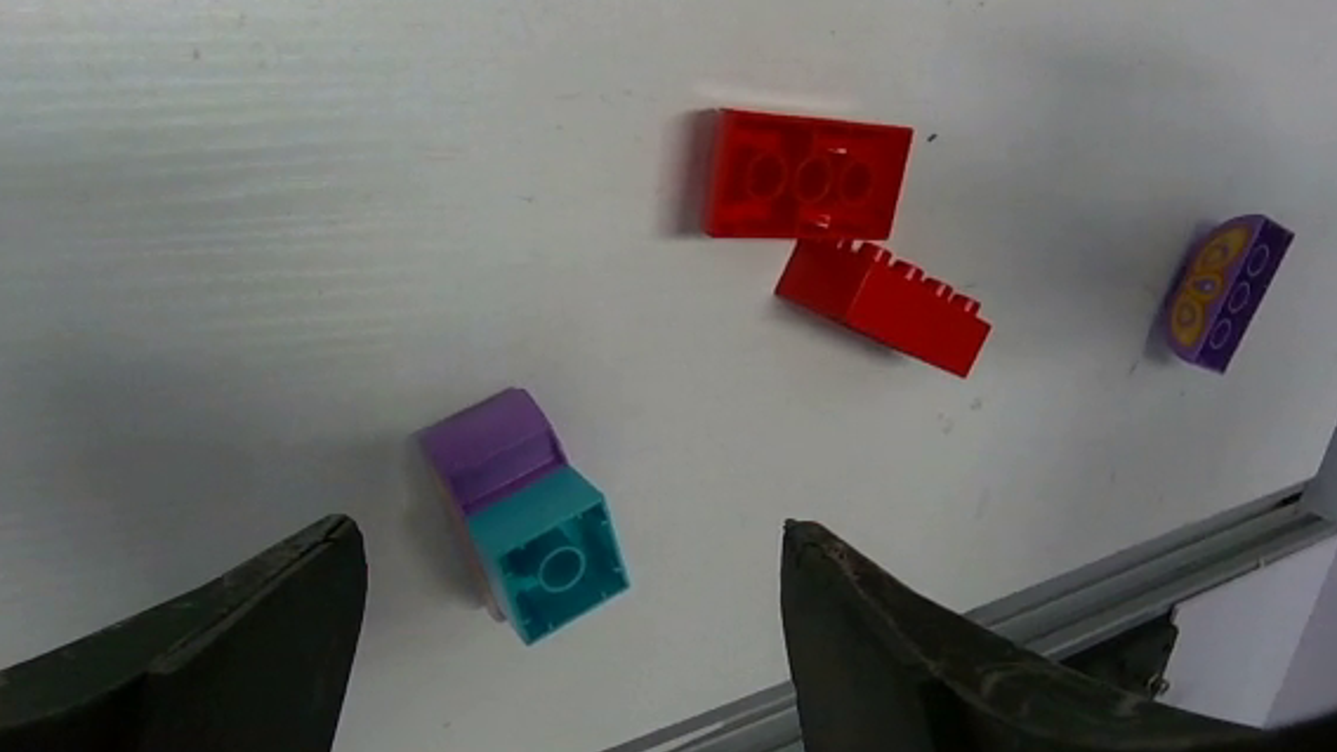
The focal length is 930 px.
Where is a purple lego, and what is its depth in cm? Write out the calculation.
Pixel: (1229, 262)
Edges: (1183, 359), (1255, 215)
Span in the image = sqrt((1255 - 1183)^2 + (359 - 215)^2) = 161 px
Actual span: about 6.2 cm
Distance = focal length * actual span / span in the image = 930 * 6.2 / 161 = 35.8 cm
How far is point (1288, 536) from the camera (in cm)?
58.6
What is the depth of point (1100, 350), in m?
0.39
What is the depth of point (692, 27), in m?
0.24
